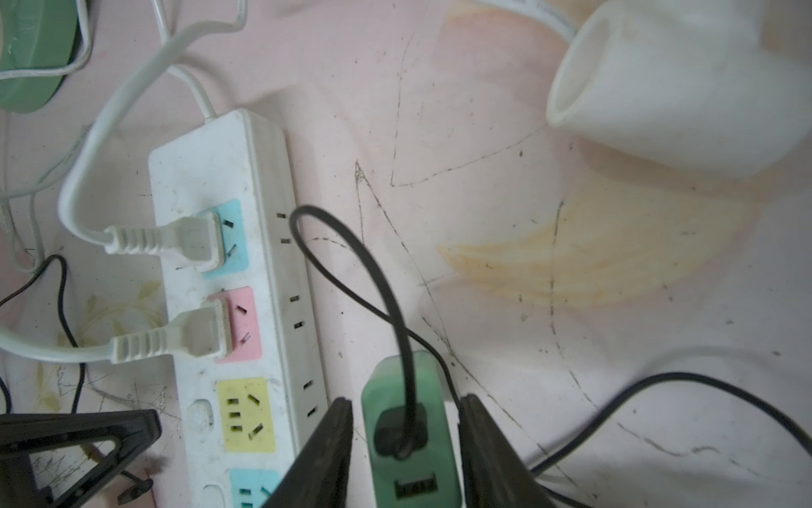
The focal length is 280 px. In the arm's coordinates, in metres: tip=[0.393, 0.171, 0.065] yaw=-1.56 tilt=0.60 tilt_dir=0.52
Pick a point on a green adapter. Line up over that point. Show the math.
Green adapter: pixel (418, 482)
Going straight down, the gripper lands at: (403, 413)
Offset right in the image ≈ 0.010 m
Offset up in the image ≈ -0.006 m
Image right, in the arm's axes = (cos(yaw), sin(yaw)) = (cos(-1.56), sin(-1.56)) = (0.011, -1.000)
Image up, in the arm's axes = (-sin(yaw), cos(yaw)) = (1.000, 0.011)
Move = offset right · image right + offset up · image up = 0.010 · (0.011, -1.000) + (-0.006) · (1.000, 0.011) = (-0.006, -0.010) m
Goal = tip + move = (0.393, 0.171) + (-0.006, -0.010) = (0.387, 0.161) m
Distance to move = √((-0.006)² + (-0.010)²) = 0.012 m
Lined up to begin with (within 0.02 m)? 0.012 < 0.02, so yes
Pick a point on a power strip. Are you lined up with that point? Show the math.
Power strip: pixel (252, 397)
Going straight down, the gripper lands at: (403, 413)
Offset right in the image ≈ -0.088 m
Offset up in the image ≈ -0.016 m, ignoring height (the point only appears above the landing spot because of the viewpoint)
Image right, in the arm's axes = (cos(yaw), sin(yaw)) = (cos(-1.56), sin(-1.56)) = (0.011, -1.000)
Image up, in the arm's axes = (-sin(yaw), cos(yaw)) = (1.000, 0.011)
Move = offset right · image right + offset up · image up = -0.088 · (0.011, -1.000) + (-0.016) · (1.000, 0.011) = (-0.017, 0.088) m
Goal = tip + move = (0.393, 0.171) + (-0.017, 0.088) = (0.376, 0.259) m
Distance to move = √((-0.017)² + 0.088²) = 0.090 m
Lined up (within 0.02 m)? 0.090 ≥ 0.02, so no
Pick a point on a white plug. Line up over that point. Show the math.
White plug: pixel (187, 242)
Going straight down, the gripper lands at: (403, 413)
Offset right in the image ≈ -0.114 m
Offset up in the image ≈ 0.056 m
Image right, in the arm's axes = (cos(yaw), sin(yaw)) = (cos(-1.56), sin(-1.56)) = (0.011, -1.000)
Image up, in the arm's axes = (-sin(yaw), cos(yaw)) = (1.000, 0.011)
Move = offset right · image right + offset up · image up = -0.114 · (0.011, -1.000) + 0.056 · (1.000, 0.011) = (0.055, 0.115) m
Goal = tip + move = (0.393, 0.171) + (0.055, 0.115) = (0.448, 0.286) m
Distance to move = √(0.055² + 0.115²) = 0.127 m
Lined up to begin with (within 0.02 m)? 0.127 ≥ 0.02, so no
